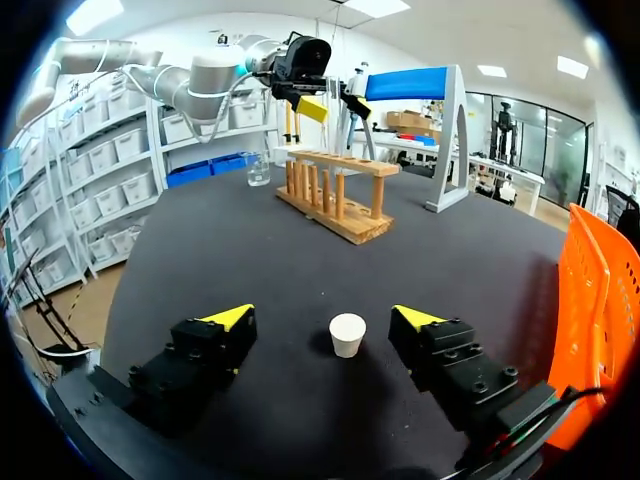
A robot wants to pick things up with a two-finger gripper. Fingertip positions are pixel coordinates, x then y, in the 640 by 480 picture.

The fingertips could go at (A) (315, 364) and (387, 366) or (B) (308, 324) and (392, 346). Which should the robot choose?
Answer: B

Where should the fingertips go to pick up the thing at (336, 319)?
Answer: [[313, 339], [379, 342]]

